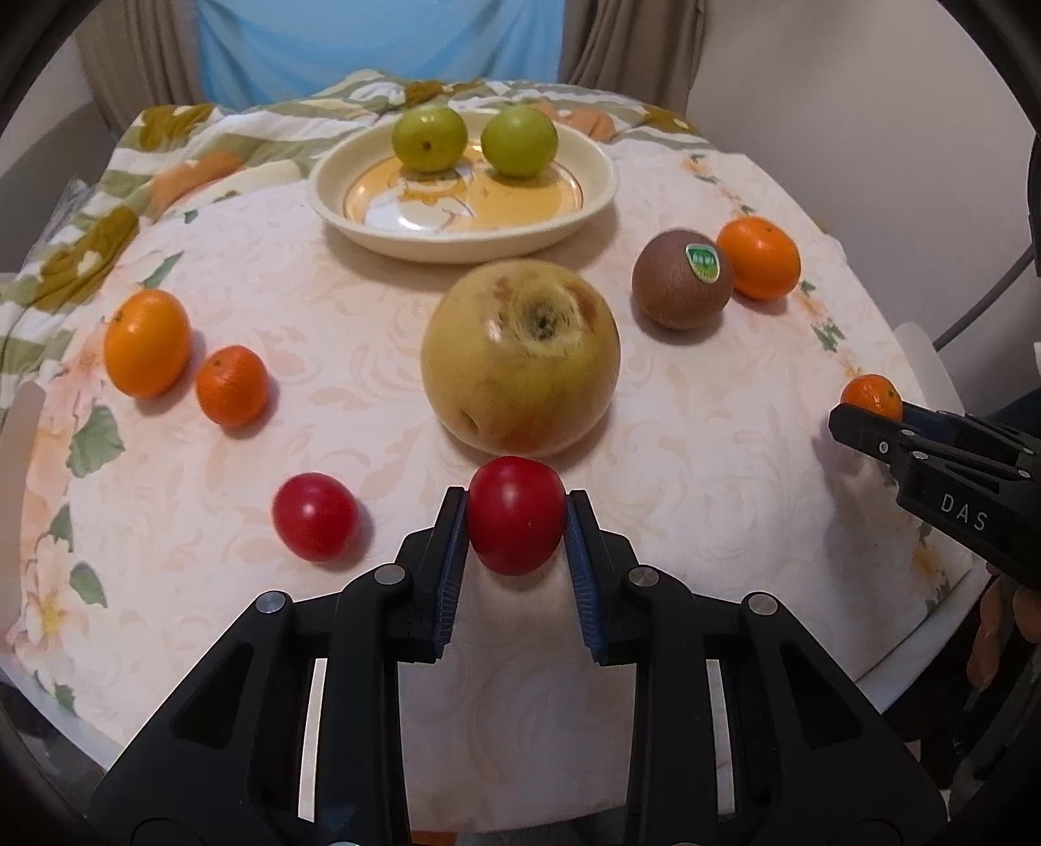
(1) With only the camera's flash lighting them and equally reflective surfaces, which should I tell someone will look dimmer, the red cherry tomato at (516,515) or the mandarin at (760,258)?
Solution: The mandarin.
(2) From the camera's view, to catch the mandarin at (760,258) before it topples sideways into the red cherry tomato at (516,515), put the support on its right or left side?
Solution: Left.
(3) Coming at the kiwi from the side opposite the yellow apple: is that the right or left in the camera image?
Solution: Right.
(4) Suppose you list the objects from nearest to farthest relative to the camera. Is the red cherry tomato at (516,515) listed later than the kiwi?
Solution: No.
(5) After a vertical flip (top swapped with bottom), which half of the image would the kiwi be in, left or right?
Solution: Right.
(6) With pixel x increasing to the right, is the mandarin at (760,258)'s x-coordinate minus the image centre's x negative or positive?
Solution: Positive.
